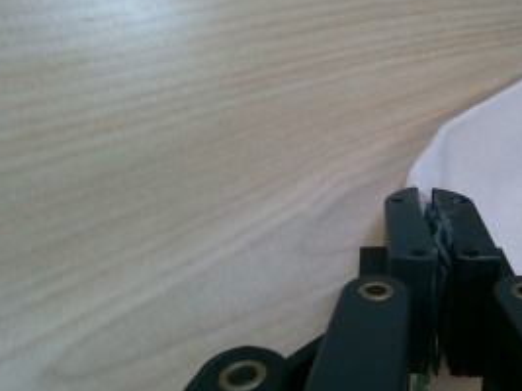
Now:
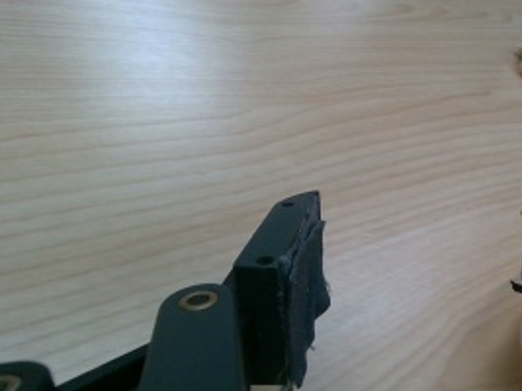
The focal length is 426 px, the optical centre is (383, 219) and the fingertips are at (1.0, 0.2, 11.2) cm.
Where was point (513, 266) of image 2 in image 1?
[414, 124]
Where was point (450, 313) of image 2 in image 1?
[327, 172]
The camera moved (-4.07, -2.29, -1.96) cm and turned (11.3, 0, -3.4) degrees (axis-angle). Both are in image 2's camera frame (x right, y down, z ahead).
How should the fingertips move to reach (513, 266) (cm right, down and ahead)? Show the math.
Match in image 1: (414, 124)
Lens distortion: small
With the camera's turn undone = (414, 124) rotated by (-11.3, 0, 3.4) degrees = (416, 211)
Parallax in x = 416 - 513 = -97 px
Pixels from centre = 416 - 383 = 33 px
Depth = (focal length · move right - pixels from centre · move ahead) / parallax = (426 · (-4.07) - 33 · (-1.96)) / (-97) = (-1733.82 - (-64.68)) / (-97) = -1669.14 / (-97) = 17.2 cm
Right of the camera = (x - centre x) · depth / focal length = (513 - 383) · 17.2 / 426 = 5.2 cm
Down from the camera = (y - centre y) · depth / focal length = (266 - 219) · 17.2 / 426 = 1.9 cm
From the fingertips = (right, down, depth) - fingertips = (5.2, 1.9, 17.2) - (1.0, 0.2, 11.2) = (4.2, 1.7, 6.0) cm
Between the fingers? no
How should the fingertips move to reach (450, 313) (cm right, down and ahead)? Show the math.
Match in image 1: (327, 172)
Lens distortion: small
With the camera's turn undone = (327, 172) rotated by (-11.3, 0, 3.4) degrees = (328, 253)
Parallax in x = 328 - 450 = -122 px
Pixels from centre = 328 - 383 = -55 px
Depth = (focal length · move right - pixels from centre · move ahead) / parallax = (426 · (-4.07) - (-55) · (-1.96)) / (-122) = (-1733.82 - 107.8) / (-122) = -1841.62 / (-122) = 15.1 cm
Right of the camera = (x - centre x) · depth / focal length = (450 - 383) · 15.1 / 426 = 2.4 cm
Down from the camera = (y - centre y) · depth / focal length = (313 - 219) · 15.1 / 426 = 3.3 cm
From the fingertips = (right, down, depth) - fingertips = (2.4, 3.3, 15.1) - (1.0, 0.2, 11.2) = (1.4, 3.1, 3.9) cm
Between the fingers? no
